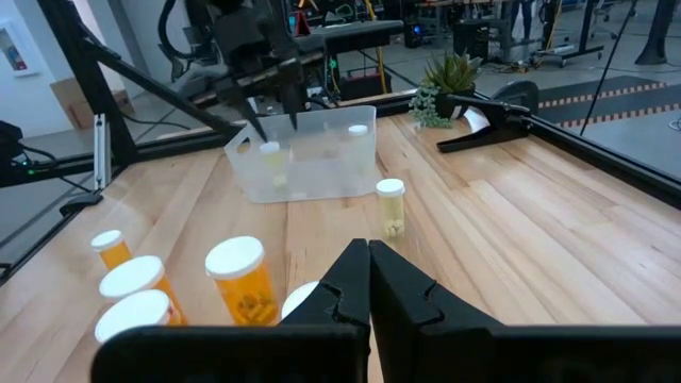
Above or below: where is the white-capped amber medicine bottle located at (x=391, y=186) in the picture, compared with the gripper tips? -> above
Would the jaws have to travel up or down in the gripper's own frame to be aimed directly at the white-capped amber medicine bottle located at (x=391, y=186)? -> down
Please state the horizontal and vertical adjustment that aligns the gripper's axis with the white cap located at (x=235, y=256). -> left 0.090 m, then down 0.083 m
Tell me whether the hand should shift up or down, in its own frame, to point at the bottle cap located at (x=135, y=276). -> down
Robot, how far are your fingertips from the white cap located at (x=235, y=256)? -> ~0.182 m
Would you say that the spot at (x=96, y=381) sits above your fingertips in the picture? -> no
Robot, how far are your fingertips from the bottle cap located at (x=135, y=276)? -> ~0.230 m
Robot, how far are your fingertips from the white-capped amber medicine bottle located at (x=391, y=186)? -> ~0.233 m
